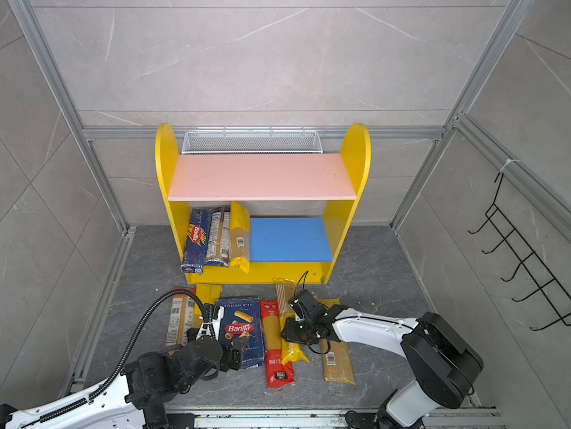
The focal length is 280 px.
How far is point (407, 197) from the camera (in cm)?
113.6
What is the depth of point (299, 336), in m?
0.802
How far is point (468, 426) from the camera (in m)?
0.765
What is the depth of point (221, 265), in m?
0.899
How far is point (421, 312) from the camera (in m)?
0.979
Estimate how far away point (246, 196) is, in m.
0.731
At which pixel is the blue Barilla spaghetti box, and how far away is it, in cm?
(195, 249), 91.4 cm
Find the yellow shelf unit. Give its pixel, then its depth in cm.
(313, 198), 73.8 cm
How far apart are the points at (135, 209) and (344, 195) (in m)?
0.864
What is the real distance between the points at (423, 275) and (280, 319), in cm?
61.9
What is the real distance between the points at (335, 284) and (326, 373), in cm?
32.9
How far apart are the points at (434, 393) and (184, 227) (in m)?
0.792
